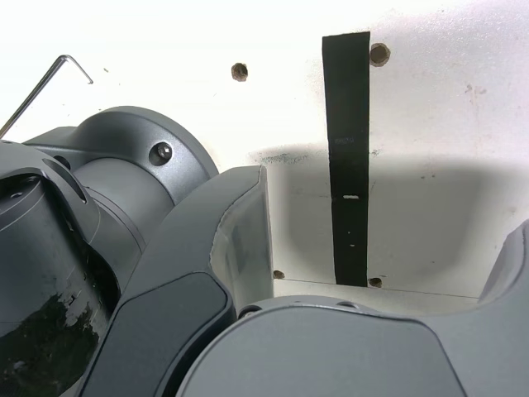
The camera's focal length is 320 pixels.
Looking at the strip, how wide is it in cm?
Answer:
1.9cm
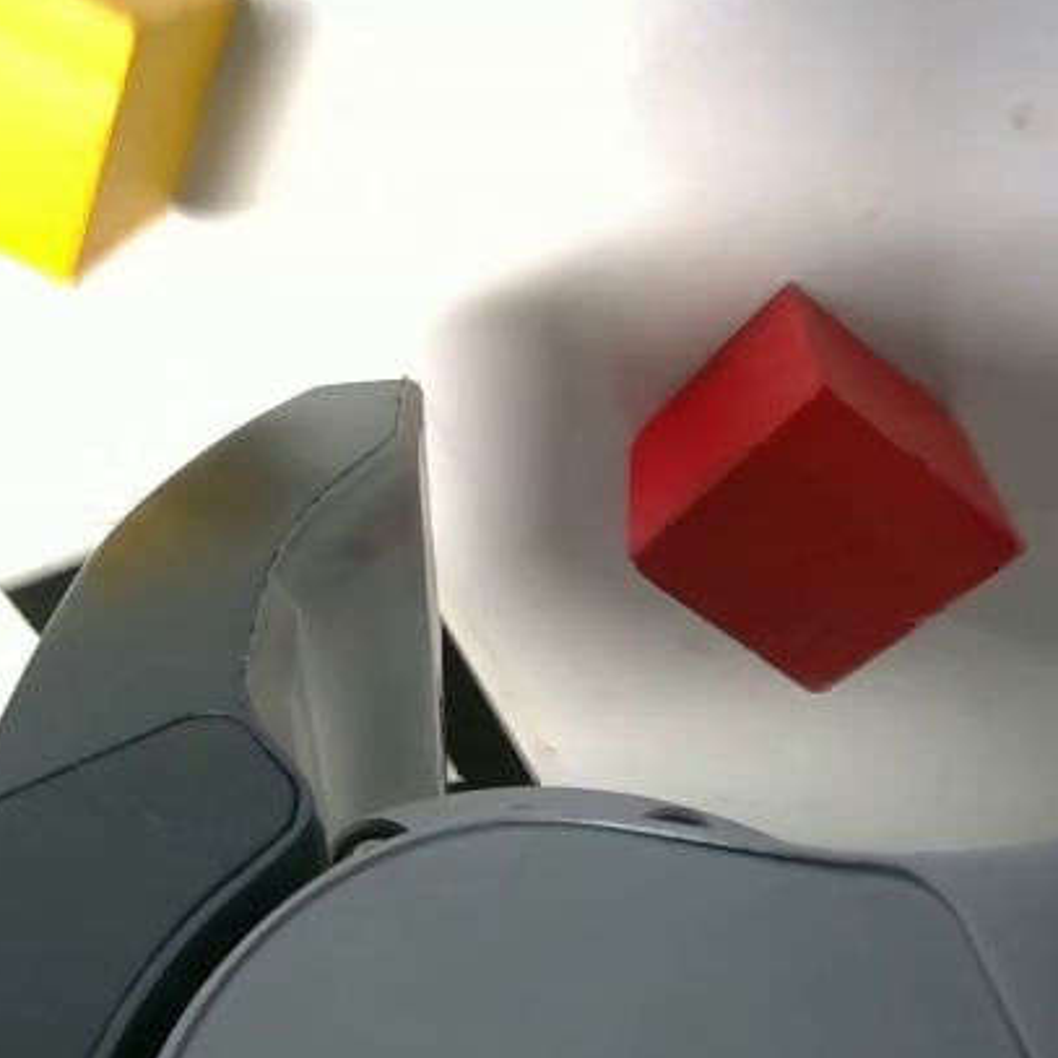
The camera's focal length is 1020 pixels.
Looking at the red cube, how wide is it?
A: 15.7cm
B: 9.1cm
C: 5.3cm
Answer:
C
